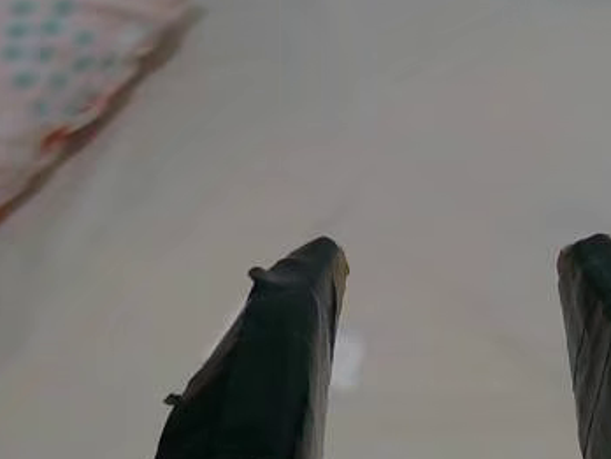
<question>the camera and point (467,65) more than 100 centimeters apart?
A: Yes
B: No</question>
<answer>B: No</answer>
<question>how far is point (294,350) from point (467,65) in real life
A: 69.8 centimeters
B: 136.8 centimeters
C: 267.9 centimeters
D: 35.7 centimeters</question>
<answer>A: 69.8 centimeters</answer>
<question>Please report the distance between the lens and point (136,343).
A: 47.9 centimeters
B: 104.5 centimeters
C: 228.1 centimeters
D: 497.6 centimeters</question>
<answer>A: 47.9 centimeters</answer>
